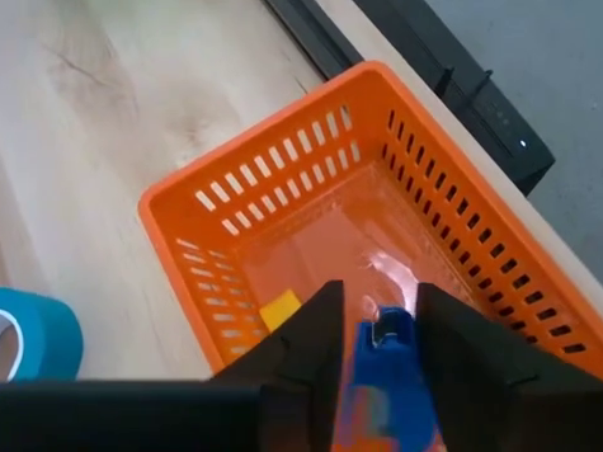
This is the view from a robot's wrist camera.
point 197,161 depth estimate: 165 millimetres.
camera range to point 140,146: 245 millimetres.
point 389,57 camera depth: 228 millimetres.
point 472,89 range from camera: 570 millimetres.
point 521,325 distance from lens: 160 millimetres.
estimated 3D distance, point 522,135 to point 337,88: 486 millimetres.
